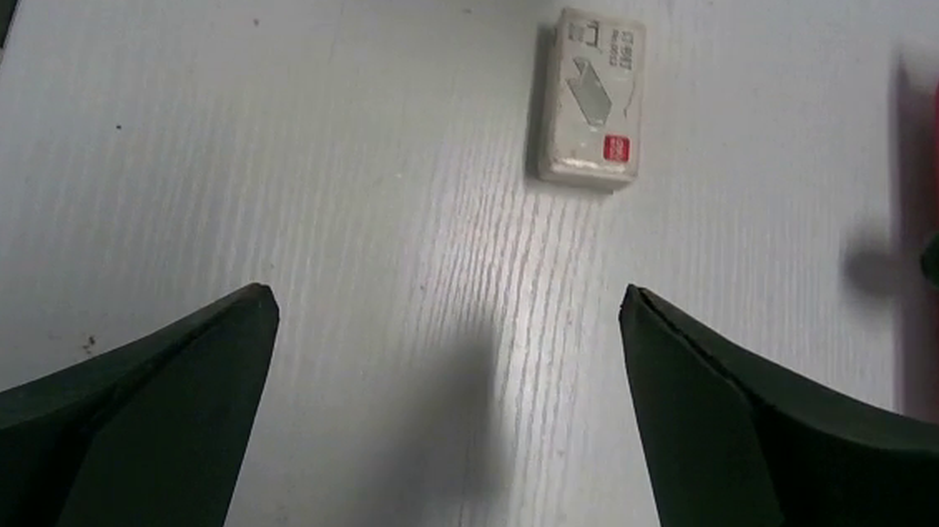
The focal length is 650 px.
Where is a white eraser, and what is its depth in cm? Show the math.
Position in the image: (590, 147)
Opposite edges: (586, 184), (601, 17)
Size in the image = √((601 - 586)² + (184 - 17)²) = 168 px
Real size ≈ 5.7 cm
Distance from the camera = focal length × real size / size in the image = 650 × 5.7 / 168 = 22.1 cm
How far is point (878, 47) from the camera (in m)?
0.259
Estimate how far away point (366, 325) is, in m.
0.197
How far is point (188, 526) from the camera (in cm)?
10.7
